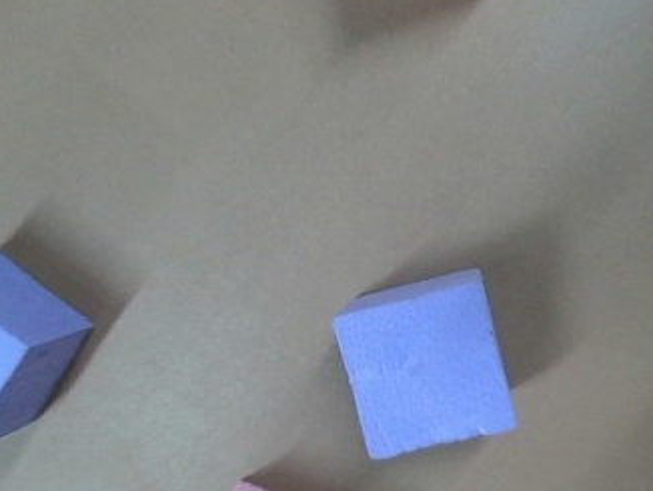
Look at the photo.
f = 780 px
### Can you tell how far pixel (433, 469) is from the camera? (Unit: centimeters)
Pixel (433, 469) is at a depth of 35.1 centimeters.

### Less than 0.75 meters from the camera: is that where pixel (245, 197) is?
Yes

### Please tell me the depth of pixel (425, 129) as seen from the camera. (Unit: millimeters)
The estimated depth of pixel (425, 129) from the camera is 343 millimeters.

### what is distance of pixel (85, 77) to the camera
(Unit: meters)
The distance from the camera to pixel (85, 77) is 0.368 meters.

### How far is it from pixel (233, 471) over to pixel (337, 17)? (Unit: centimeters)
In the real scene, pixel (233, 471) and pixel (337, 17) are separated by 21.3 centimeters, point to point.

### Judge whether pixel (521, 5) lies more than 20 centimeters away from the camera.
Yes

